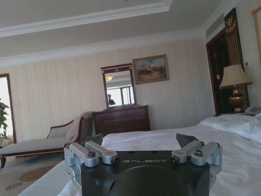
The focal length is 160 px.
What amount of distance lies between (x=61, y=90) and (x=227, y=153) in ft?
12.24

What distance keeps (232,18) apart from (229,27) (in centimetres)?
15.0

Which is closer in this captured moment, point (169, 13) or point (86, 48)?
point (169, 13)

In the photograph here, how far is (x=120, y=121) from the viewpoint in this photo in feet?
10.83

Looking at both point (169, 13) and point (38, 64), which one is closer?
point (169, 13)

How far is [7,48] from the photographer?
339.2cm

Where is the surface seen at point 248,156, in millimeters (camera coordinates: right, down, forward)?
(593, 284, 807)

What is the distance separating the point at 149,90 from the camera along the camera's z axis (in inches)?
147.72

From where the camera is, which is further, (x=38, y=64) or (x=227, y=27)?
(x=38, y=64)

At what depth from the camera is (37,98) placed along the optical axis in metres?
3.86

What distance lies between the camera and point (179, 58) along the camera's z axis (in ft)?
12.22

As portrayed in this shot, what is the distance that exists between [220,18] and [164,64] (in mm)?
1357

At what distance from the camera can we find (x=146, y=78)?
375.1 centimetres

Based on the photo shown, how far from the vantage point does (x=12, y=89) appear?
389.0 cm

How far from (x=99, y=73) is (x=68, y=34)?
1.05 meters

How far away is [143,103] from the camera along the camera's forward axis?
375.2 cm

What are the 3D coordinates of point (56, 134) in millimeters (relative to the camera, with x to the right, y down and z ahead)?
(-1721, 778, 3696)
